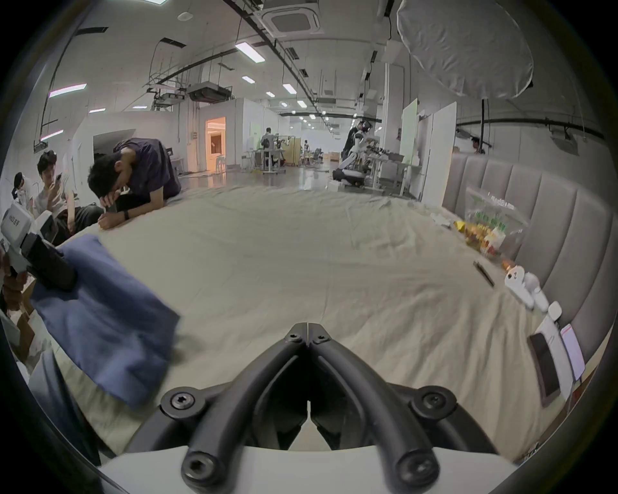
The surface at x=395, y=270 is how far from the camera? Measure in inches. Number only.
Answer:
13.6
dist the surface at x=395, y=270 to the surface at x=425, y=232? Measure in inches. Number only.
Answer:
12.2
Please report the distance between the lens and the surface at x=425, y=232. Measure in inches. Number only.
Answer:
21.3
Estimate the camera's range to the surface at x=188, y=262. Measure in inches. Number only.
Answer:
13.1
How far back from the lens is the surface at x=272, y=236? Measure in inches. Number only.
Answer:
17.8
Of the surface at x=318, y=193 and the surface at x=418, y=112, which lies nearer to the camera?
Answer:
surface at x=318, y=193
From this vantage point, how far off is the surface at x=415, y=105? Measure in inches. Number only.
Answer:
100.5
